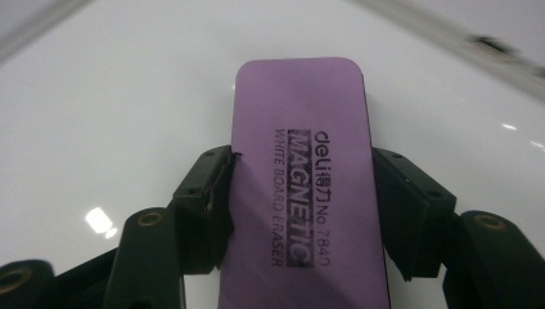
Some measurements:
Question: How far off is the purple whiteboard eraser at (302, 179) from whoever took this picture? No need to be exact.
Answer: around 8 centimetres

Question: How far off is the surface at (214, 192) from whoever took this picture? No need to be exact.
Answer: around 7 centimetres

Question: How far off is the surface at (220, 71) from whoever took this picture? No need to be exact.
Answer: around 15 centimetres

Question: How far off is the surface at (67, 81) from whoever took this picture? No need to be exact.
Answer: around 15 centimetres

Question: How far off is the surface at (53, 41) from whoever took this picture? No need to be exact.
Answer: around 17 centimetres

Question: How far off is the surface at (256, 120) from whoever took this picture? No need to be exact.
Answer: around 9 centimetres

